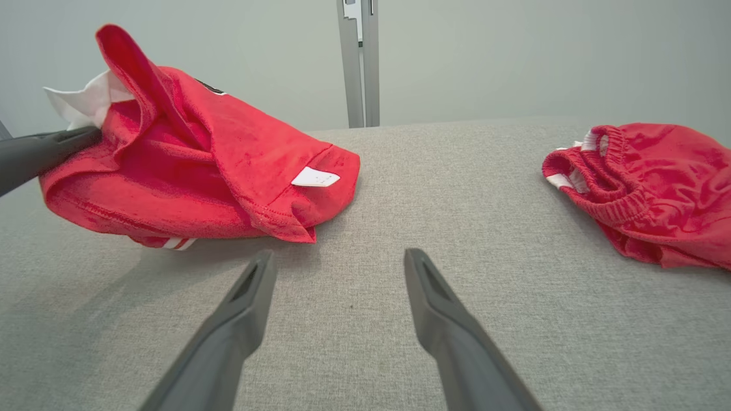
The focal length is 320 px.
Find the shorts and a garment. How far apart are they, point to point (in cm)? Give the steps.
Shorts: pixel (660, 182), depth ~ 23.8 cm
Garment: pixel (204, 170), depth ~ 23.4 cm
Difference across the image ~ 34.8 cm
Depth difference = 23.8 - 23.4 = 0.4 cm
Total distance = sqrt(difference across the image**2 + depth difference**2) = sqrt(34.8**2 + 0.4**2) = 34.8 cm
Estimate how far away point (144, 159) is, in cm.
22.2
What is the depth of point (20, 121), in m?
0.85
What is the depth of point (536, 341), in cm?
19.3
